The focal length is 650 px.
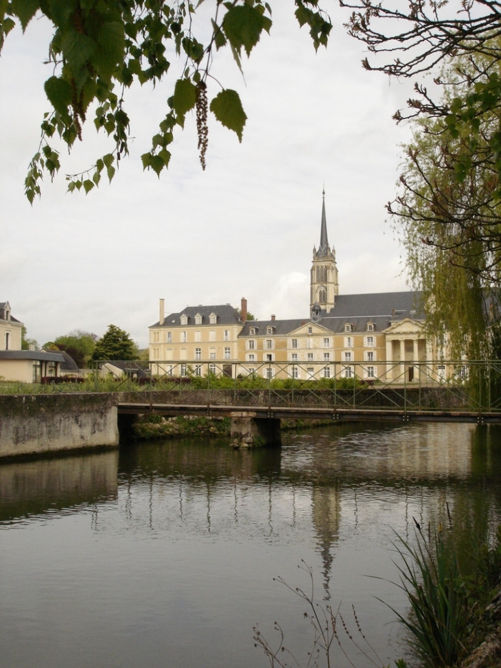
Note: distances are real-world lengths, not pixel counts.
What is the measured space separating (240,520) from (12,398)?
26.2 ft

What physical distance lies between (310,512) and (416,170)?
8117 mm

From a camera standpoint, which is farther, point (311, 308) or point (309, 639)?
point (311, 308)

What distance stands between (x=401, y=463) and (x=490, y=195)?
11.1 m

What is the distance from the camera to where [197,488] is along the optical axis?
12094 millimetres

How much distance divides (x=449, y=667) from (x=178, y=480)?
9.31 m

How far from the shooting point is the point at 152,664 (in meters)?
4.98

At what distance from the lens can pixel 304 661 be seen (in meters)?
4.99

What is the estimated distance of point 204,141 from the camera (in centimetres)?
229

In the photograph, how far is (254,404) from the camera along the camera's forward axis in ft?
62.7

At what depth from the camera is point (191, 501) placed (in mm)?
10906

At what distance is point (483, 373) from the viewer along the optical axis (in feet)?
47.8

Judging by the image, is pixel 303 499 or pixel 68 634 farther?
pixel 303 499

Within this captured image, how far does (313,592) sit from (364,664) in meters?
1.28

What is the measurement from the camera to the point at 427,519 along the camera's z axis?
9523 mm

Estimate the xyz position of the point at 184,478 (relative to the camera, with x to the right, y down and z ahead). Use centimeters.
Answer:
(-134, 291, 1318)

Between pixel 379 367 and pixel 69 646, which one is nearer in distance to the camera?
pixel 69 646

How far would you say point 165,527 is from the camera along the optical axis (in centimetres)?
912

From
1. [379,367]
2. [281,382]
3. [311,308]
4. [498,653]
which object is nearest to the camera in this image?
[498,653]

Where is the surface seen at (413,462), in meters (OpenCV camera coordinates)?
(3.95, 3.11, 15.85)

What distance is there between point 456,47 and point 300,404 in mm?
14331

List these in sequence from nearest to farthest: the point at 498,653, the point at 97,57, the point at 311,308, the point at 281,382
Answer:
the point at 97,57
the point at 498,653
the point at 281,382
the point at 311,308

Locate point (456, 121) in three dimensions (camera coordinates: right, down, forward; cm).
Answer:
(144, -148, 455)
